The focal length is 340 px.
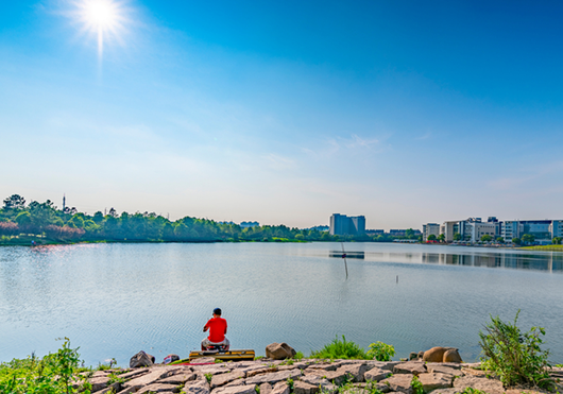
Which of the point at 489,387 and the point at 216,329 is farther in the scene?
the point at 216,329

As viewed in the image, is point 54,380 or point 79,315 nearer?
point 54,380

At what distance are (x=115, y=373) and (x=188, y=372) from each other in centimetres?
181

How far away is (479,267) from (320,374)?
5492cm

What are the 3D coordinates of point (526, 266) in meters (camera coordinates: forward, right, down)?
(55.31, 38.91, 11.05)

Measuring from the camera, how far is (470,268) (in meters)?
50.5

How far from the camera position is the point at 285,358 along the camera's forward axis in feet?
34.7

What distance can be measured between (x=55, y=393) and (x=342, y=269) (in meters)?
43.8

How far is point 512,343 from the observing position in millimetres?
6367

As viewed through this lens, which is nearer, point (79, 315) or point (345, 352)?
point (345, 352)

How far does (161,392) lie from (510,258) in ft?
280

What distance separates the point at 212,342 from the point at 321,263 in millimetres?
44574

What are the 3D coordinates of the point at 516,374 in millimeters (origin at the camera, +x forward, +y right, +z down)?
(6228, 4196, 3177)

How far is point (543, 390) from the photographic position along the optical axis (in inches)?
234

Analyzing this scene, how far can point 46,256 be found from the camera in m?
56.0

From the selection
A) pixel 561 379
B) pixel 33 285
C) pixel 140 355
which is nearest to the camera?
pixel 561 379

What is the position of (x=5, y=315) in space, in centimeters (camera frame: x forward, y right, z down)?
(1813, -1498, 648)

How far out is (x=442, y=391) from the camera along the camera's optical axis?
6.00m

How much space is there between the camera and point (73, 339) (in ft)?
48.0

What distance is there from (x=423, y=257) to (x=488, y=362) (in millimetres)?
73933

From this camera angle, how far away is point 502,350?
6436 millimetres

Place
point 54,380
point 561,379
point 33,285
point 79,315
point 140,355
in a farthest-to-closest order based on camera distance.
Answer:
point 33,285 → point 79,315 → point 140,355 → point 561,379 → point 54,380

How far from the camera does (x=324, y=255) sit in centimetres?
7677
